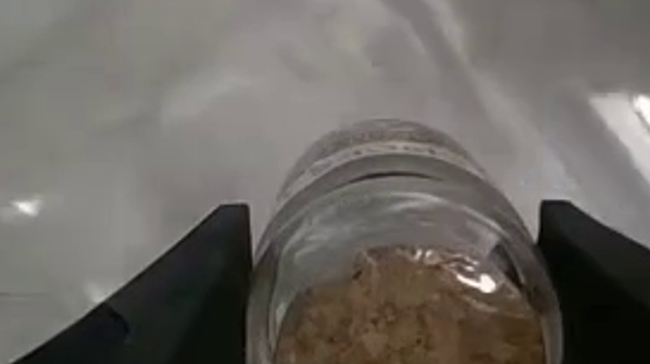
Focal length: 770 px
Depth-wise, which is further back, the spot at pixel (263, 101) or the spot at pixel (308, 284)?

spot at pixel (263, 101)

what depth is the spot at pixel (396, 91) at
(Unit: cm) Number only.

26.0

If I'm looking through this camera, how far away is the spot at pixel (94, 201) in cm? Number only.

31.8

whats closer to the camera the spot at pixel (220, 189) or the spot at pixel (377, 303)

spot at pixel (377, 303)

